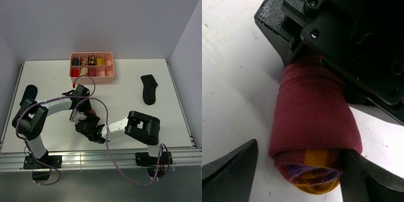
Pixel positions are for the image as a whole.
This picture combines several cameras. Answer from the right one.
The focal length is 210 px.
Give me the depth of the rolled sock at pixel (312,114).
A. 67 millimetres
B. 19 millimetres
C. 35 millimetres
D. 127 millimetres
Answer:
D. 127 millimetres
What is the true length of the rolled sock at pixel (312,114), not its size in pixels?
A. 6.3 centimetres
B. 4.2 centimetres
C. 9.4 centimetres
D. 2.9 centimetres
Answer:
C. 9.4 centimetres
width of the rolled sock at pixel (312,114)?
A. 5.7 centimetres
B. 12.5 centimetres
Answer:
A. 5.7 centimetres
